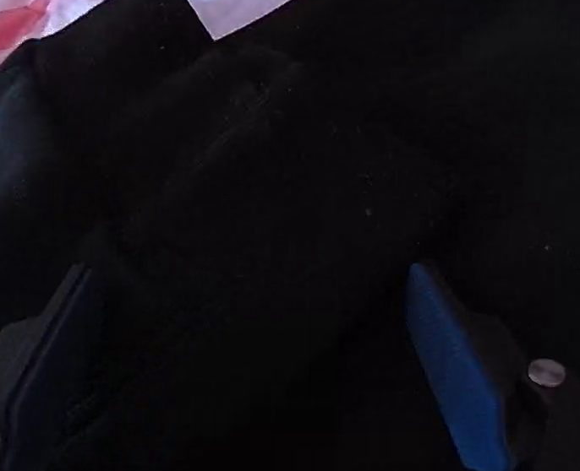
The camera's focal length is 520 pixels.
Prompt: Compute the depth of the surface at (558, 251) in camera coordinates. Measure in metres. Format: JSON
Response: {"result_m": 0.110}

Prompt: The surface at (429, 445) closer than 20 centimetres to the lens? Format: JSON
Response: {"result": true}

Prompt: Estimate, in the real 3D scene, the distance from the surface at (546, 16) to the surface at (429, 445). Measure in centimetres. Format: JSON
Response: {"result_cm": 12.0}

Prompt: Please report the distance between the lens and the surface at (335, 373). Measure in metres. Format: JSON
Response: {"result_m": 0.113}

